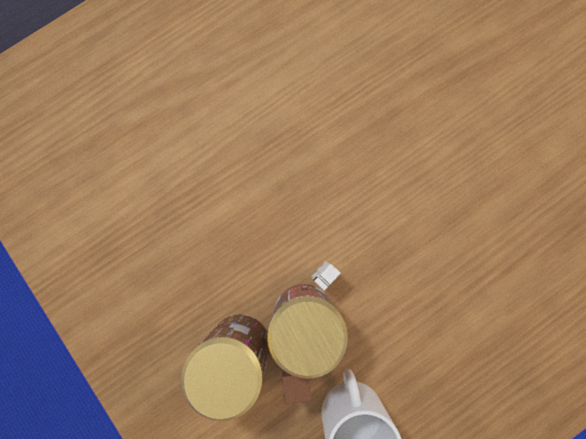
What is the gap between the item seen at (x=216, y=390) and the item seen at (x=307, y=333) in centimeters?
1.3 cm
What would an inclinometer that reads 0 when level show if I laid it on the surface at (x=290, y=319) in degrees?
0 deg
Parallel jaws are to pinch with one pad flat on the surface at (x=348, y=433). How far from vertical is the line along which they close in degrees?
0 deg
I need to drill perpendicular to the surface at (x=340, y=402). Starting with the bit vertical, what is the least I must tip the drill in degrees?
90 deg
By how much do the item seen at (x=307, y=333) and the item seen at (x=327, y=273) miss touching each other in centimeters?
0.4 cm
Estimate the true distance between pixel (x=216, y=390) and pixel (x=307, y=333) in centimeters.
9.6 cm
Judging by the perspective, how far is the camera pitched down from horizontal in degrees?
85 deg
